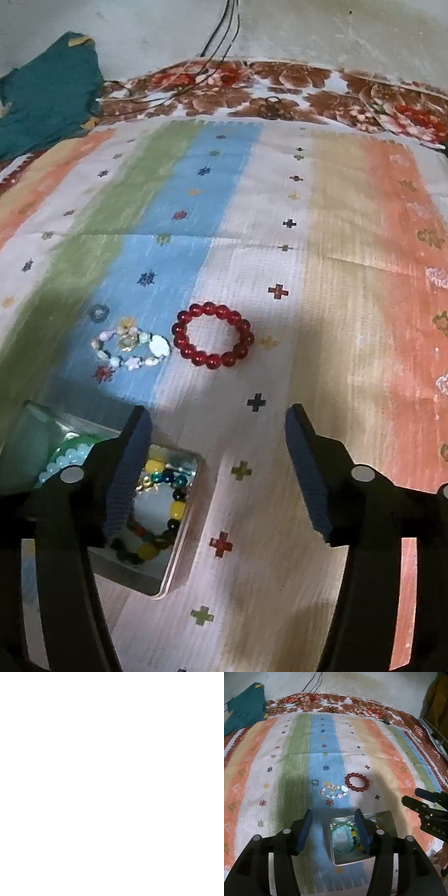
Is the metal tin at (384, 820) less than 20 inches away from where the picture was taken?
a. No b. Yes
b
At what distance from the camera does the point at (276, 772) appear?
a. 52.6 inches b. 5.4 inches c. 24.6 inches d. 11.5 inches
d
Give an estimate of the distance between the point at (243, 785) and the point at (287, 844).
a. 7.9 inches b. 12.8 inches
b
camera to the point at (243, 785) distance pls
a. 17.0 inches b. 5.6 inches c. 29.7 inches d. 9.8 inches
d
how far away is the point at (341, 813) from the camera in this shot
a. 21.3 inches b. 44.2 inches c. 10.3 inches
c
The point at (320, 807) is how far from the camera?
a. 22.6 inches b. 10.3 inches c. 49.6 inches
b
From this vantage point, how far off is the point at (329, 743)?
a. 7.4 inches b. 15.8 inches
b
